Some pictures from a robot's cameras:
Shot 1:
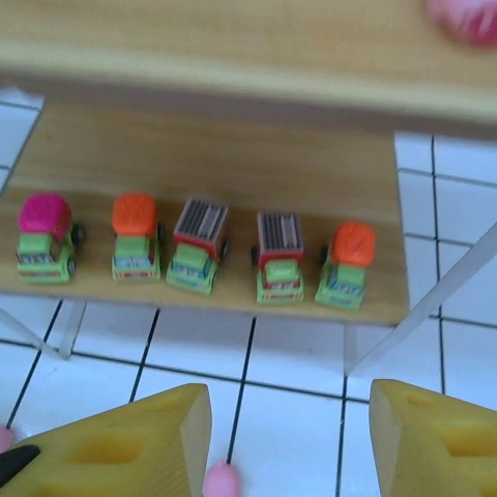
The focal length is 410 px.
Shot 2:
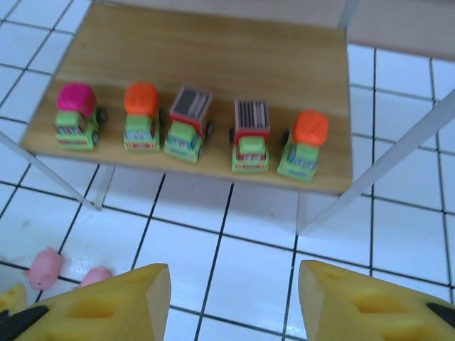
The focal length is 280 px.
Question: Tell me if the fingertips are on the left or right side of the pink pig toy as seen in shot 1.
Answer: Left

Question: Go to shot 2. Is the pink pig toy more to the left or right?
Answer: Left

